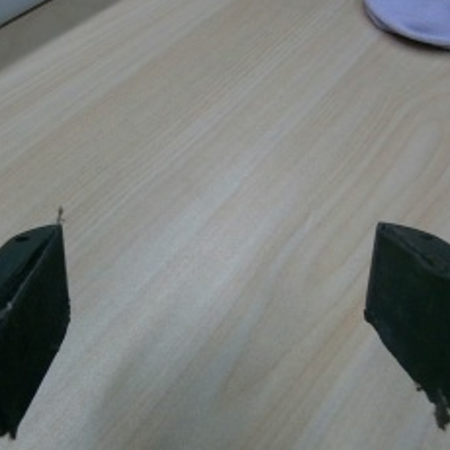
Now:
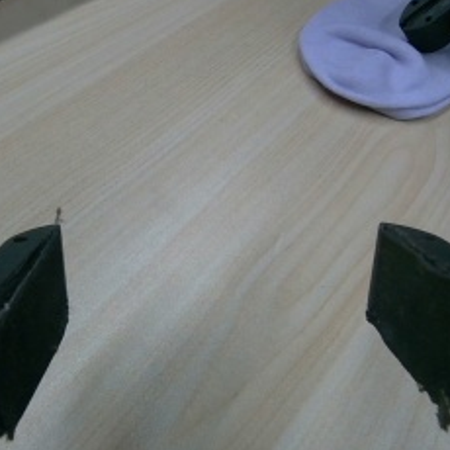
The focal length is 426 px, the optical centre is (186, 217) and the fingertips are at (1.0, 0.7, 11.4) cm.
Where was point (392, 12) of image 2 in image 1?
out of view
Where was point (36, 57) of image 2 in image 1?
[66, 63]
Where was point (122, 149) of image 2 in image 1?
[152, 142]
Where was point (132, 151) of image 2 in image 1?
[162, 143]
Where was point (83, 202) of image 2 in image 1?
[119, 193]
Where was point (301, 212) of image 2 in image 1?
[331, 189]
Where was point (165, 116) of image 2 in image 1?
[192, 107]
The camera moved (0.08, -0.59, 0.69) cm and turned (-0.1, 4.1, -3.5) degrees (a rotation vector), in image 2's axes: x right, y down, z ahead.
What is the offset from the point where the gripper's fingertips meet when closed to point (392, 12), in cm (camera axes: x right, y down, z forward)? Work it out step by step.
Same point in image 1: out of view, so can't triangulate
Depth ~ 24.1 cm
Right of the camera ~ 11.8 cm
Down from the camera ~ -11.7 cm
From the fingertips = (right, down, depth) - fingertips = (11.8, -11.7, 24.1) - (1.0, 0.7, 11.4) = (10.8, -12.4, 12.7) cm
Between the fingers? no
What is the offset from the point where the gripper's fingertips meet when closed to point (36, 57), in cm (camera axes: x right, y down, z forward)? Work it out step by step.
Same point in image 1: (66, 63)
Lens distortion: small
Corrected for the turn = (66, 63) rotated by (0.1, -4.1, 3.5) degrees = (42, 51)
Disparity in x = 42 - 36 = 6 px, too small to triangulate
Depth ~ 20.1 cm
Right of the camera = (x - centre x) * depth / focal length = (36 - 186) * 20.1 / 426 = -7.1 cm
Down from the camera = (y - centre y) * depth / focal length = (57 - 217) * 20.1 / 426 = -7.5 cm
From the fingertips = (right, down, depth) - fingertips = (-7.1, -7.5, 20.1) - (1.0, 0.7, 11.4) = (-8.1, -8.2, 8.7) cm
Between the fingers? no
